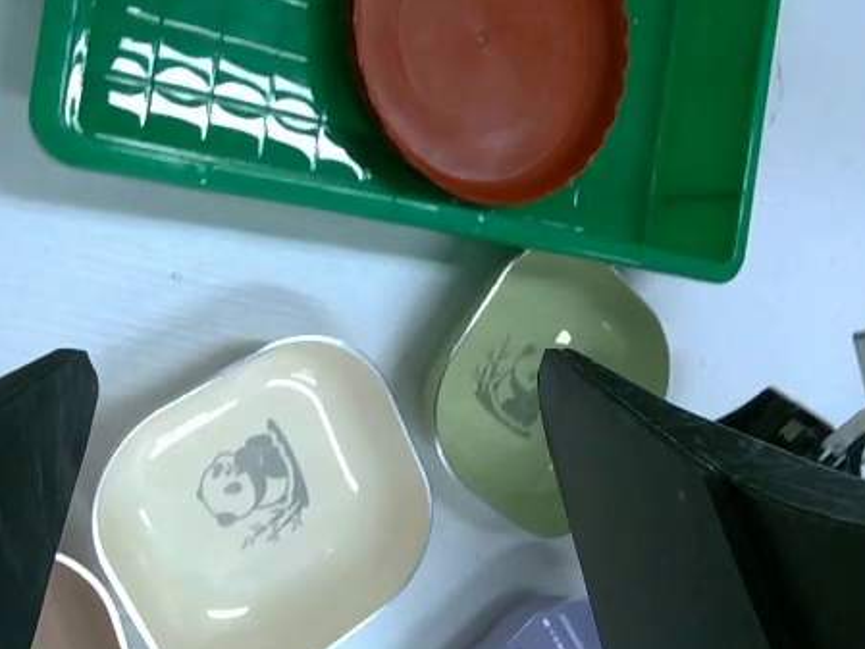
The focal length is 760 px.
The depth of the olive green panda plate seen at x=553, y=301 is 431 millimetres.
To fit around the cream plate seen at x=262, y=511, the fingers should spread 146 millimetres.
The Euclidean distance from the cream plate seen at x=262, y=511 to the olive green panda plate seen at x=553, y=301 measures 199 millimetres.
